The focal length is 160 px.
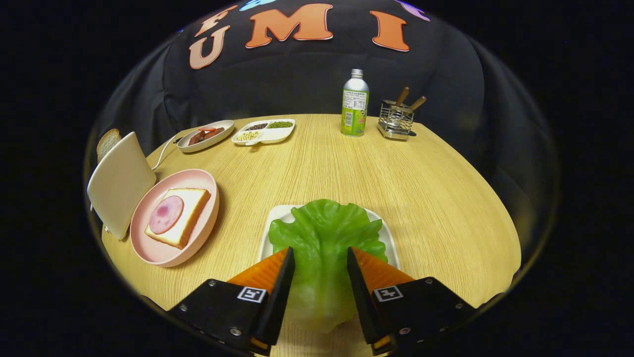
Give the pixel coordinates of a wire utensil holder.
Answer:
[396,119]

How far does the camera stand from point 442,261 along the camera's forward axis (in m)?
0.137

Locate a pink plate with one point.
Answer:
(163, 255)

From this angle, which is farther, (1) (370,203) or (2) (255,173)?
(2) (255,173)

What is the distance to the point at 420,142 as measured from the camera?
0.388 metres

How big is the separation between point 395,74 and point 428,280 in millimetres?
741

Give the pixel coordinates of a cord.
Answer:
(162, 152)

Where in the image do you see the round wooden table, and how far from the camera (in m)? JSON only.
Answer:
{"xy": [421, 199], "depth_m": 0.224}

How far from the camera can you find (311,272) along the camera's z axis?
0.126m

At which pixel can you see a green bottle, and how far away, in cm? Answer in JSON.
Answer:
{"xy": [354, 103], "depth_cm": 33.4}

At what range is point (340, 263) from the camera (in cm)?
13.5

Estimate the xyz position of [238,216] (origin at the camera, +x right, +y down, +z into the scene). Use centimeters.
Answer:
(-11.6, 5.0, 20.4)

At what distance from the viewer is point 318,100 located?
59.5cm

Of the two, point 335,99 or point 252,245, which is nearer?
point 252,245

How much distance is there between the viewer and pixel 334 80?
0.517m

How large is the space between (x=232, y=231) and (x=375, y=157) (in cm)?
29.9

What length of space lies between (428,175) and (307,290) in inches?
11.91

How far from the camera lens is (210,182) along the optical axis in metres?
0.219

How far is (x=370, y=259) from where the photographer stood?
0.115 meters

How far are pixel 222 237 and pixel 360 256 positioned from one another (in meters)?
0.170

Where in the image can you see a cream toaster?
(119, 184)

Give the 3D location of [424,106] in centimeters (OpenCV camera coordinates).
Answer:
(46.5, -40.9, 54.1)

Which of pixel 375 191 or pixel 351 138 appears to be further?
pixel 351 138
